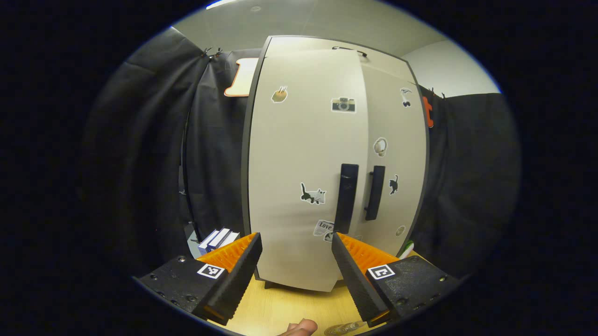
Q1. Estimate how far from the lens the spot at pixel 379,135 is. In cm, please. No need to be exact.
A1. About 29 cm

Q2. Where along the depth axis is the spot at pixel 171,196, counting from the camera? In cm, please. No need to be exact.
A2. About 51 cm

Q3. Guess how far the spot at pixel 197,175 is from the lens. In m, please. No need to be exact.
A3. About 0.61 m

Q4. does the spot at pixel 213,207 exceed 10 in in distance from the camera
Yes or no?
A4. Yes

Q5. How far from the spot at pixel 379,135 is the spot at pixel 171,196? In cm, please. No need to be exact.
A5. About 84 cm

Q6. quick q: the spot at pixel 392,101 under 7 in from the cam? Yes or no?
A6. No

